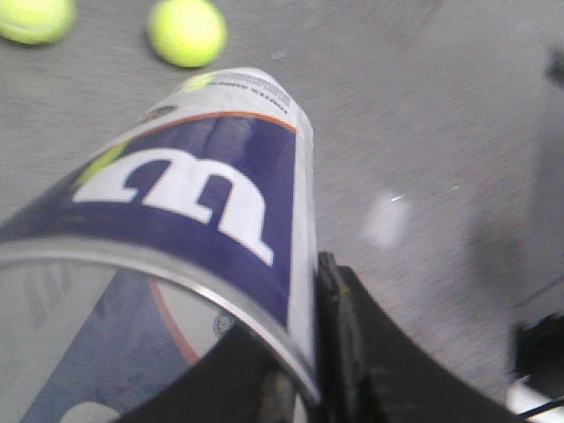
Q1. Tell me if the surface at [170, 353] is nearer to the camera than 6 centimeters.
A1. no

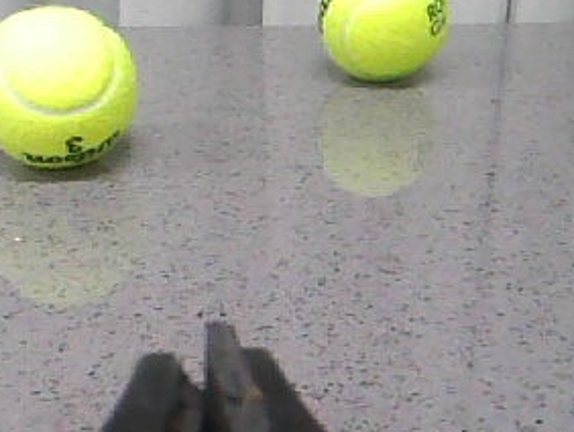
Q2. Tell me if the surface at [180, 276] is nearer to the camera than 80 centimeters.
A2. yes

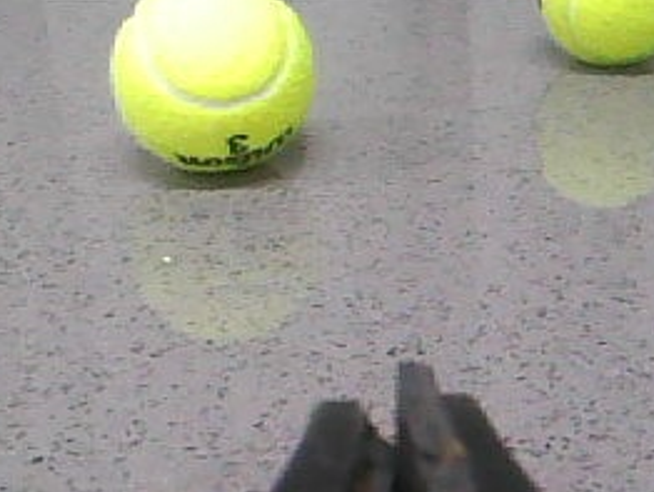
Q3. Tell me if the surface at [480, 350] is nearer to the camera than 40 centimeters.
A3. yes

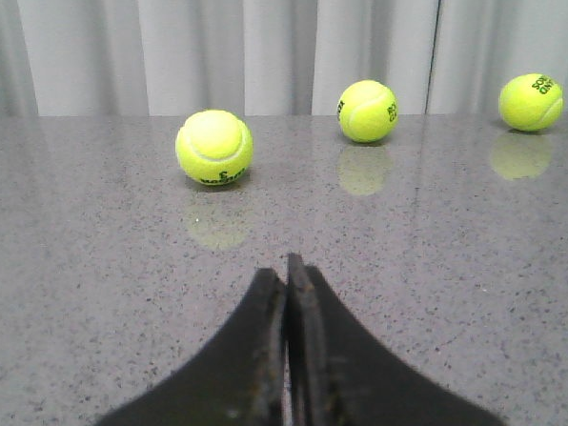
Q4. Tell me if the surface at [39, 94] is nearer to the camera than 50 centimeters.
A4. no

